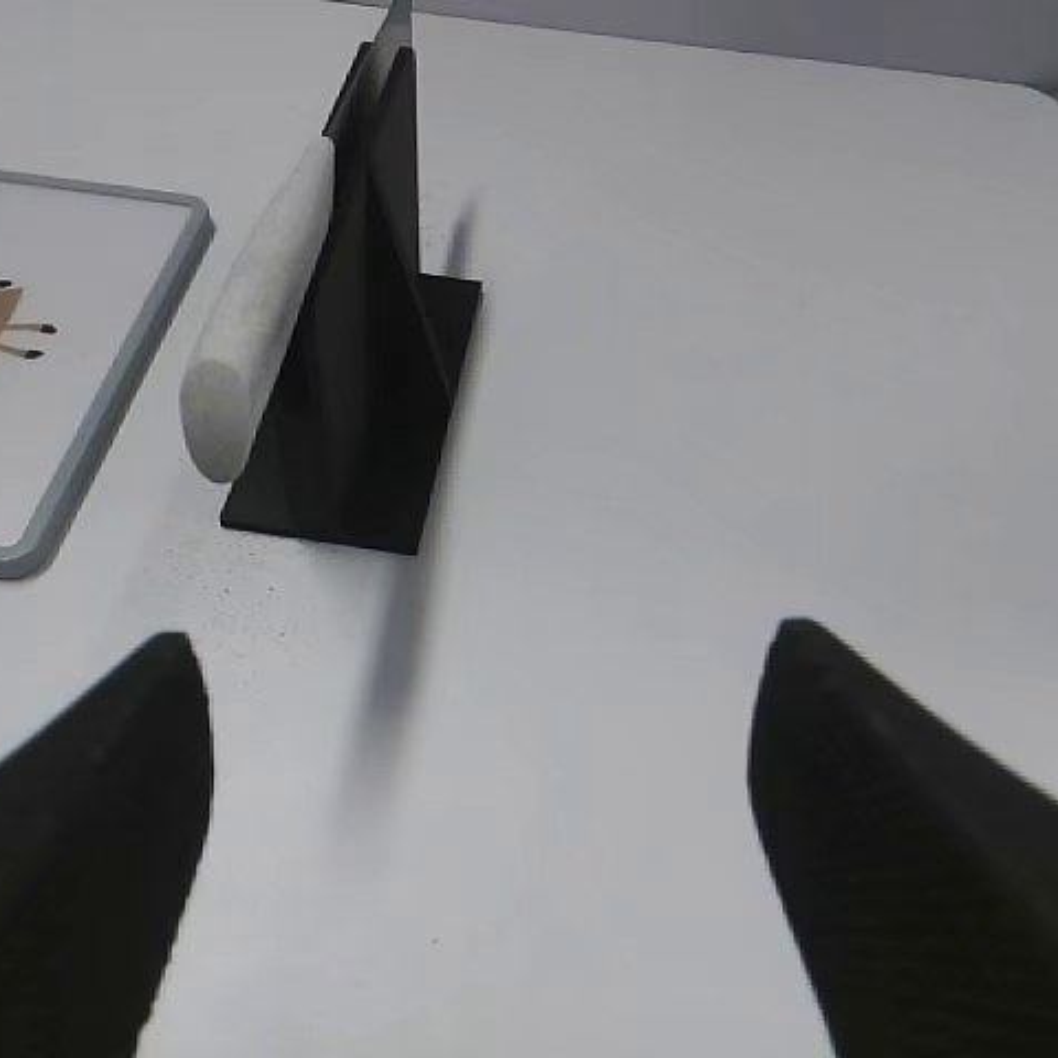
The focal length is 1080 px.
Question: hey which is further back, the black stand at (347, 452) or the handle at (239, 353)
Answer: the black stand

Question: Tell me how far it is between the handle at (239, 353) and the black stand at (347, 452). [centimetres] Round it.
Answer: 13 cm

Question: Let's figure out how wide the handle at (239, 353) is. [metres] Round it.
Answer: 0.02 m

